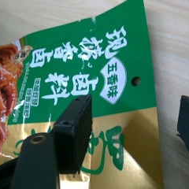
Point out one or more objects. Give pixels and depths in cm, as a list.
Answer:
- packet (69, 71): 16.0 cm

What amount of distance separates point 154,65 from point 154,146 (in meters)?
0.066

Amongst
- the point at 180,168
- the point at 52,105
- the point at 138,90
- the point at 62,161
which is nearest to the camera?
the point at 62,161

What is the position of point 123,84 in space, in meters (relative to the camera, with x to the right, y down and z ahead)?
(0.023, -0.008, 0.134)

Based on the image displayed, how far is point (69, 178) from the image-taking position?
0.129 m

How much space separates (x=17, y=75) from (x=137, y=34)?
0.410 ft

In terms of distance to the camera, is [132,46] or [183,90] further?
[132,46]

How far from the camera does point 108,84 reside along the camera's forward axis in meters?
0.141

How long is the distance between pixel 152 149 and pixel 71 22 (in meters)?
0.149

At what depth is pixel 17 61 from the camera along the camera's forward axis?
19.1 centimetres

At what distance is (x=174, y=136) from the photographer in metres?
0.112

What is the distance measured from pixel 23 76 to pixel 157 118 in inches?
5.33

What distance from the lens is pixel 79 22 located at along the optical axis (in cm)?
18.0

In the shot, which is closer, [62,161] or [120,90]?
[62,161]

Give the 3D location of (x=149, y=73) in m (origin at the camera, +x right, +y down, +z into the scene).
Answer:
(0.043, -0.016, 0.127)

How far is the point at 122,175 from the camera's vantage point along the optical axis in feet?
0.368

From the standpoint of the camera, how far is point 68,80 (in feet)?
0.515

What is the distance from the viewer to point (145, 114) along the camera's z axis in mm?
119
